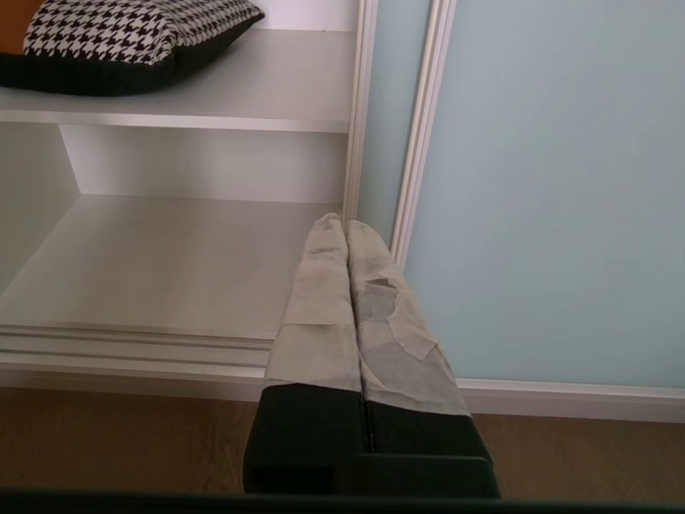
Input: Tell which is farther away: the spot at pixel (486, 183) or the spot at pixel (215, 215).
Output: The spot at pixel (215, 215), by depth.
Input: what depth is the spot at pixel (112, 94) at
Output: I'd estimate 60.2 cm.
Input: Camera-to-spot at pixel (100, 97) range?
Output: Somewhere near 62.5 cm.
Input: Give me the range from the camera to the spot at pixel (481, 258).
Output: I'd estimate 64.4 cm.
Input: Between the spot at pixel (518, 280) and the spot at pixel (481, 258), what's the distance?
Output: About 7.0 cm apart.
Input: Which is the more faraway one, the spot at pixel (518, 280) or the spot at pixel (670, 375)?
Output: The spot at pixel (670, 375), I'd say.
